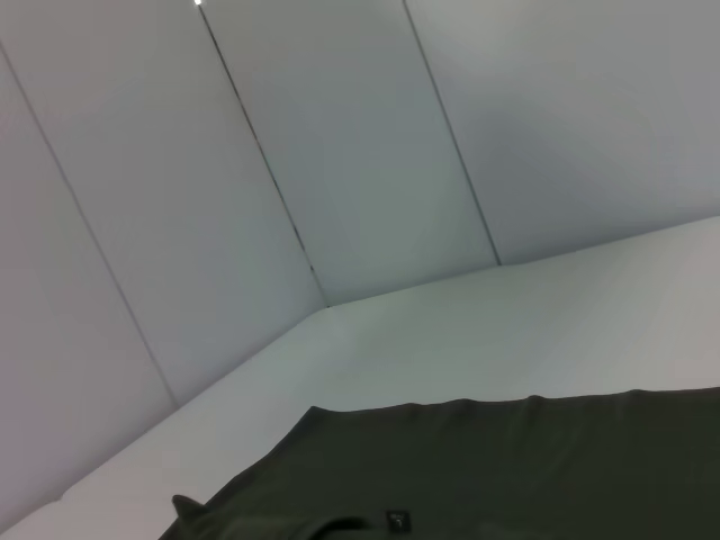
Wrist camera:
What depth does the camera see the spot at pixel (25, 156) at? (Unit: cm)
92.6 cm

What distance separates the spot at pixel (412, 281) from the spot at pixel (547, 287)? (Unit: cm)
34.4 cm

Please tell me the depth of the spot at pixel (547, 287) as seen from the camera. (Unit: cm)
89.5 cm

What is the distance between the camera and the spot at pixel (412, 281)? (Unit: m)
1.202 m

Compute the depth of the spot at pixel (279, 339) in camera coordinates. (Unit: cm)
122.8 cm

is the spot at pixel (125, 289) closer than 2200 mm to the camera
Yes

